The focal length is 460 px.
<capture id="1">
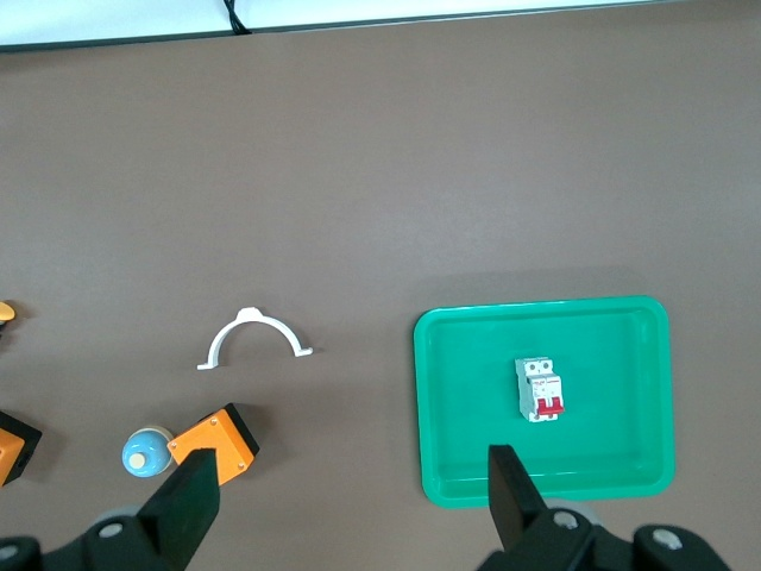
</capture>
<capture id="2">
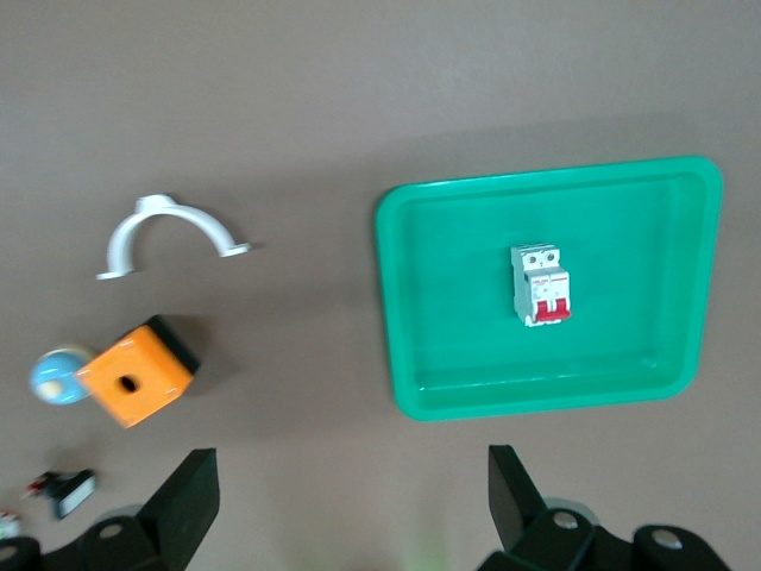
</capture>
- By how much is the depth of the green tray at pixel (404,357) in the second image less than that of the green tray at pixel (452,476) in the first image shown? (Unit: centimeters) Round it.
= 13
